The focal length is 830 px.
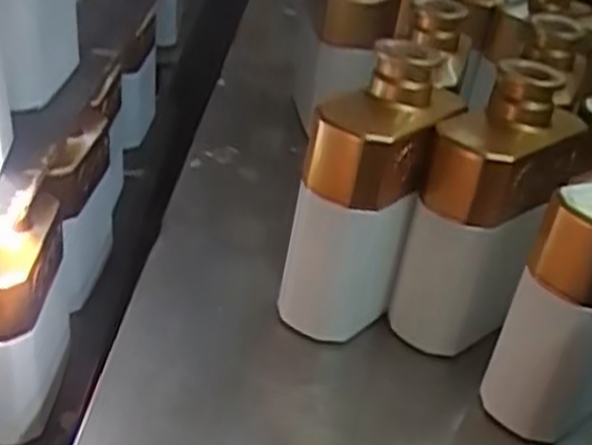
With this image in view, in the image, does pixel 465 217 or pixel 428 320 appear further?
pixel 428 320

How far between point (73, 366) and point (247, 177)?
18.8cm

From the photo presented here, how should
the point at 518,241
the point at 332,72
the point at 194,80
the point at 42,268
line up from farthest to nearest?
the point at 194,80 > the point at 332,72 > the point at 42,268 > the point at 518,241

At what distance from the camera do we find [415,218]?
0.437 meters

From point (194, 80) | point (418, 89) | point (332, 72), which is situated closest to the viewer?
point (418, 89)

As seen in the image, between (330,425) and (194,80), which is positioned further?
(194,80)

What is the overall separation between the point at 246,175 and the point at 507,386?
10.26 inches

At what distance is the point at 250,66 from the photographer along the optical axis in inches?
31.73

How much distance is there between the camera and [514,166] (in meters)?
0.377

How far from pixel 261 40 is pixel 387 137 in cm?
43.7

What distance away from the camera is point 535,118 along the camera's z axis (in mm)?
378

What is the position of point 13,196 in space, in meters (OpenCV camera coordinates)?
(-0.160, -0.015, 0.475)

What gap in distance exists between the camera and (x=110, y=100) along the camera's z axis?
28.88 inches

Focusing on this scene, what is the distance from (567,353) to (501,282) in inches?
3.19

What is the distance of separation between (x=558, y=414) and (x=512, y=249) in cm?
8.9

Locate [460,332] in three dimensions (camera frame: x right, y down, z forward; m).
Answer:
(0.109, 0.073, 0.551)

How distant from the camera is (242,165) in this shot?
2.020 feet

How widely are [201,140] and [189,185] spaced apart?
36 millimetres

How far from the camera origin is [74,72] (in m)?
0.628

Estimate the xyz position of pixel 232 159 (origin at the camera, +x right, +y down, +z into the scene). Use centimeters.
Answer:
(-4.7, -4.6, 61.5)

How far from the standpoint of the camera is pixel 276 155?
0.635 metres

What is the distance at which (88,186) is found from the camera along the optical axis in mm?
630

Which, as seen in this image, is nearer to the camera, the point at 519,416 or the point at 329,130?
the point at 329,130
